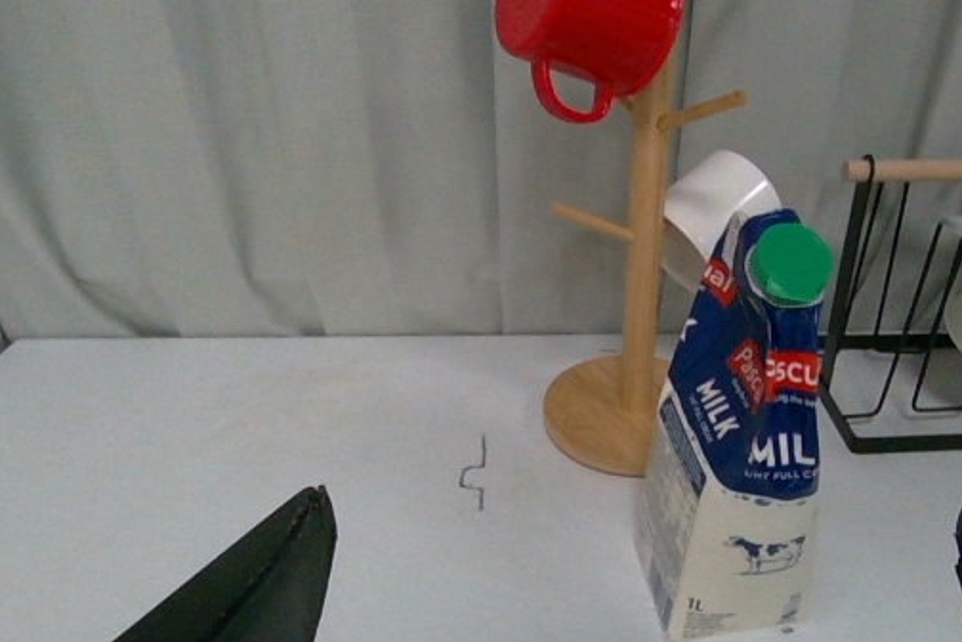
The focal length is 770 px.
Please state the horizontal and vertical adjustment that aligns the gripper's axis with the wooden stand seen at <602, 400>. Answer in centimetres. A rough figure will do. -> 2 centimetres to the right; 23 centimetres down
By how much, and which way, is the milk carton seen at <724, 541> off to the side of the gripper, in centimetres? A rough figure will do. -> 6 centimetres to the right
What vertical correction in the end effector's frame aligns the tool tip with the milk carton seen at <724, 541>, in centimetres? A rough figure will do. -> 17 centimetres down
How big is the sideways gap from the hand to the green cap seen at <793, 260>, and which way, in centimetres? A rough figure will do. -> 8 centimetres to the right
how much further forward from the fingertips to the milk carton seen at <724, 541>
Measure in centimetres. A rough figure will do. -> 16 centimetres
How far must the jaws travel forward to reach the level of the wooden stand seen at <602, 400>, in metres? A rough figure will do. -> 0.35 metres
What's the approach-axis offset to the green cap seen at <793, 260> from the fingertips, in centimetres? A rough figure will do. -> 18 centimetres
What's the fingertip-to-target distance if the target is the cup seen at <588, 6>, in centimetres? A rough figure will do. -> 29 centimetres
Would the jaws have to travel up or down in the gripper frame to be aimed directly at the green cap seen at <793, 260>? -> down
